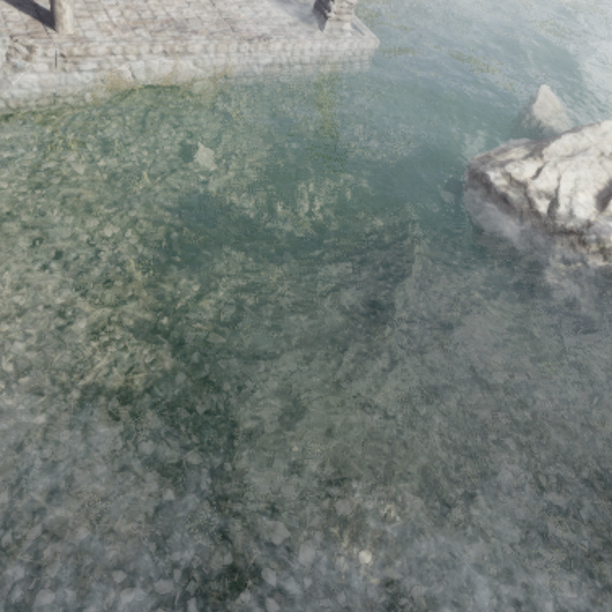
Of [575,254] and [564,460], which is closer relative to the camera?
[564,460]

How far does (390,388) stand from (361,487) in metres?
1.53

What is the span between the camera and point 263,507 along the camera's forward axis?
6.91 meters

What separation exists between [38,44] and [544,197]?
9816mm

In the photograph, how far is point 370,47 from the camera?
41.8 ft

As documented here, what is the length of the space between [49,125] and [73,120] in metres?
0.46

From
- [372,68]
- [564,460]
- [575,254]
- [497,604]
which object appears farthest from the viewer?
[372,68]

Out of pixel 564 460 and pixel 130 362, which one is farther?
pixel 564 460

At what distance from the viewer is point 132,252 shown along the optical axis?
27.7 ft

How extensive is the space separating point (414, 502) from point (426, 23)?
1403 centimetres

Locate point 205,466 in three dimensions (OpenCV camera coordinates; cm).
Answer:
(-130, 198, 700)

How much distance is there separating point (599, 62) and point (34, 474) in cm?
2011

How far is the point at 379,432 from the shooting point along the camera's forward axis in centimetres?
790

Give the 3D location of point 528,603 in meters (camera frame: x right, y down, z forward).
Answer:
(2.69, 3.52, 7.10)

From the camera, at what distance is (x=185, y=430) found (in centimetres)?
720

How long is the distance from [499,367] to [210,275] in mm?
5064

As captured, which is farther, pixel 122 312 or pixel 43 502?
pixel 122 312

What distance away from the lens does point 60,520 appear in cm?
629

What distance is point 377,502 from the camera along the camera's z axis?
734 centimetres

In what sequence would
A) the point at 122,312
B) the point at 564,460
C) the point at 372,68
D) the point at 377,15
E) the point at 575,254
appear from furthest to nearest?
the point at 377,15 > the point at 372,68 > the point at 575,254 > the point at 564,460 > the point at 122,312

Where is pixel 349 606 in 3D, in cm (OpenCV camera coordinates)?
(48, 333, 658)

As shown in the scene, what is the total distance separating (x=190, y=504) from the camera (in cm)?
674

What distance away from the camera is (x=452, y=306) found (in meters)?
9.65
